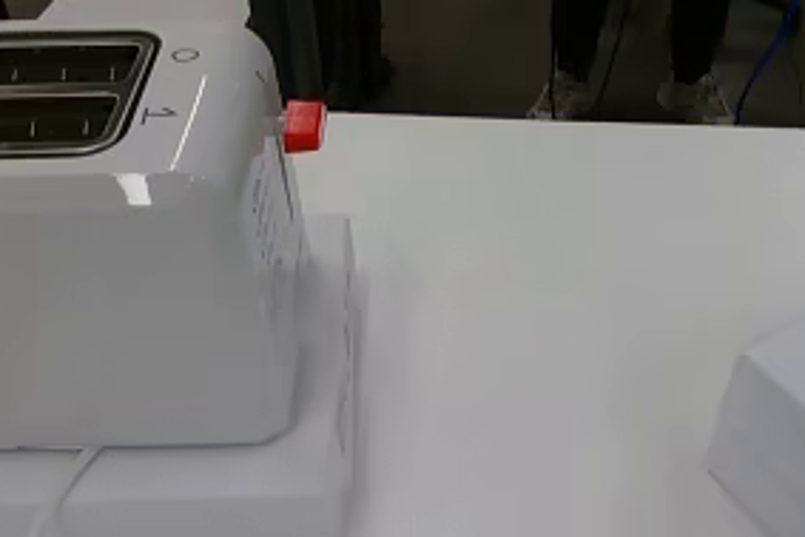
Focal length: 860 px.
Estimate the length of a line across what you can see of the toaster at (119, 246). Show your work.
True size ≈ 21.8 cm
Opposite edges: (119, 29), (119, 444)
Size in pixels = 444 - 29 = 415 px
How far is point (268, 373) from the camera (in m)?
0.434
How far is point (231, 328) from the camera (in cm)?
41.0
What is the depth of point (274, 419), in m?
0.455
